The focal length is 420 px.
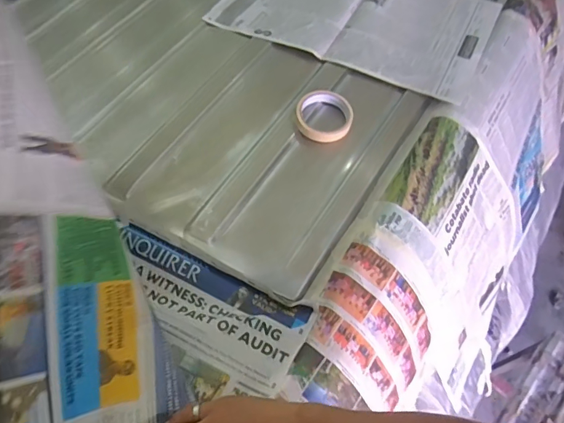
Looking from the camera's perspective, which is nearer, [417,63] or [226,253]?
[226,253]

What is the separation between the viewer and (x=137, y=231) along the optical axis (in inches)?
23.40

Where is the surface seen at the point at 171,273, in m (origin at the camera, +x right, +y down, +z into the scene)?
(-0.148, 0.083, 0.567)

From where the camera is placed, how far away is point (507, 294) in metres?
1.00

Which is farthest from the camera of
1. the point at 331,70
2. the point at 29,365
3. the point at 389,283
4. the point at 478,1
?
the point at 478,1

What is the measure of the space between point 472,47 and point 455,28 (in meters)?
0.07

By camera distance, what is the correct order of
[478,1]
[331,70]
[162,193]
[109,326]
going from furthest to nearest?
[478,1] > [331,70] > [162,193] > [109,326]

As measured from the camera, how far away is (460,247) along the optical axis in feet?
2.18

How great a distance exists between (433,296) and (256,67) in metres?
0.49

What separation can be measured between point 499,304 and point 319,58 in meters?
0.68

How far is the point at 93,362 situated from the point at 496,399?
1.93 meters

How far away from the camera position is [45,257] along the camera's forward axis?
39.3 centimetres

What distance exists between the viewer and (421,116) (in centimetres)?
72.2

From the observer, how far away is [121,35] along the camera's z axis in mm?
841

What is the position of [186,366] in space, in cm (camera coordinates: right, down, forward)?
(-11.1, 18.2, 49.4)

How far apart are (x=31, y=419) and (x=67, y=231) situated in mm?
166

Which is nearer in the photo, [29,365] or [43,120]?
[29,365]

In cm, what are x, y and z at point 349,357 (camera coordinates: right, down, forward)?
(8.2, 18.0, 52.1)

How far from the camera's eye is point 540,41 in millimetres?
871

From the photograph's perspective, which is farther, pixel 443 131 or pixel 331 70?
pixel 331 70

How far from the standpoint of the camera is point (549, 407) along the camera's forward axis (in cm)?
130.2

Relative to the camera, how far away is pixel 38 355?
14.86 inches

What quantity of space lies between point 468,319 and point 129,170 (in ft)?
2.08
